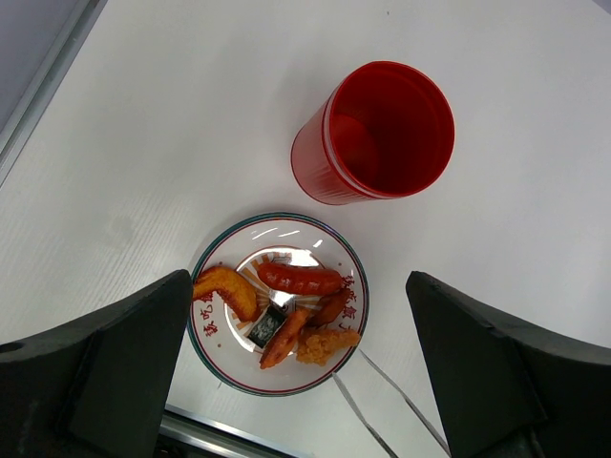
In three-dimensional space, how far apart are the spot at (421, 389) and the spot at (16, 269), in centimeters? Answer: About 47.0 cm
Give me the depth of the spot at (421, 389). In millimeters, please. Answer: About 465 mm
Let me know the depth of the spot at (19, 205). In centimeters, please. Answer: About 36.1 cm
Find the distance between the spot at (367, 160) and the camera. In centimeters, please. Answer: About 43.3 cm
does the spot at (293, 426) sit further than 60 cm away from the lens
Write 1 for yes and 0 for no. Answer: 0
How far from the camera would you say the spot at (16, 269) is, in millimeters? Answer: About 362 mm
